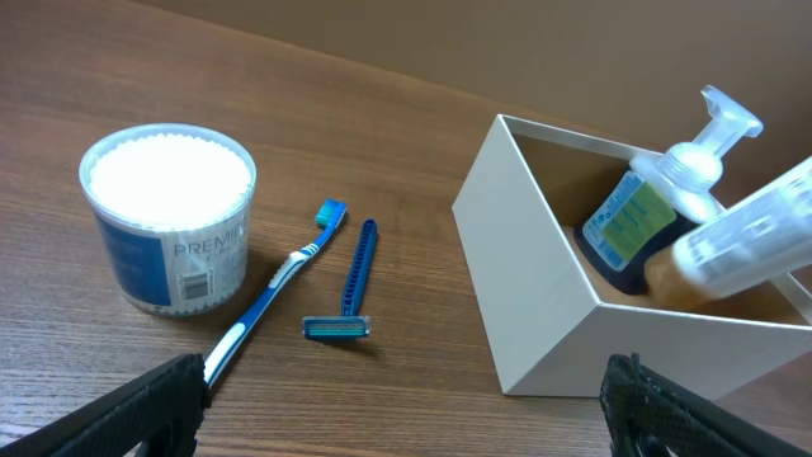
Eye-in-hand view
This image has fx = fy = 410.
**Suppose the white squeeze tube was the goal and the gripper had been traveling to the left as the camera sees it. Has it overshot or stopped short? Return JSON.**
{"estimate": "overshot"}

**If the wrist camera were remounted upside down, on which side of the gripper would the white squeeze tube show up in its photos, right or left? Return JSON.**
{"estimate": "left"}

